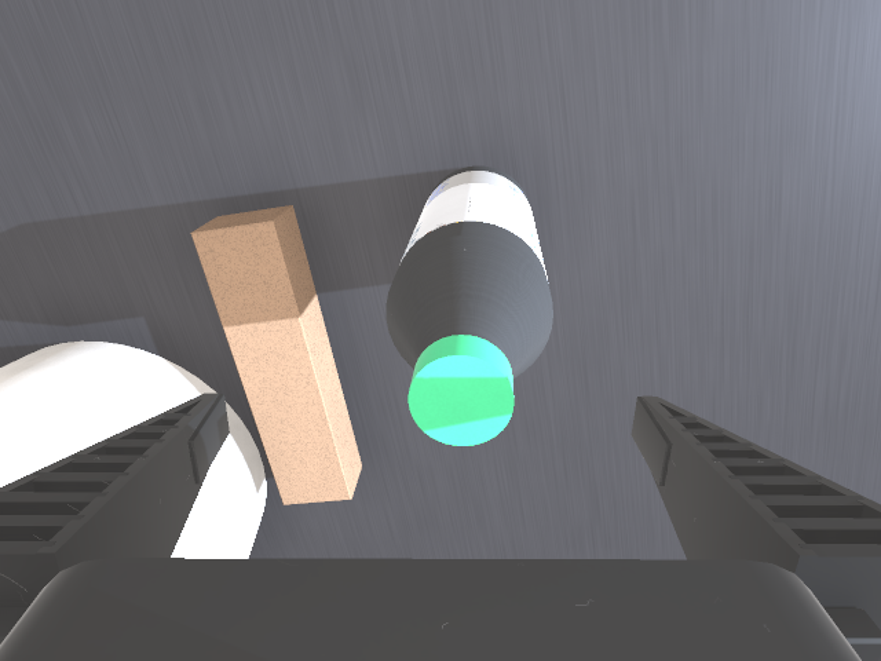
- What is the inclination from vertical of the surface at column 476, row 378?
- 90 deg
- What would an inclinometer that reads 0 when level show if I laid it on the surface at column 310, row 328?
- 89 deg
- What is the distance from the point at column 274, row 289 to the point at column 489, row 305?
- 18.3 cm
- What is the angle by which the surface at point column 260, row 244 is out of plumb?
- 90 deg
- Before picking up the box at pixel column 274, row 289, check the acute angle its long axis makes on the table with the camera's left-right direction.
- 81 deg
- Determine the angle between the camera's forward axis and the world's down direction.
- 25 deg
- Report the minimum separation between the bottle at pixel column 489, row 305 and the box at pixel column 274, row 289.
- 7.4 cm
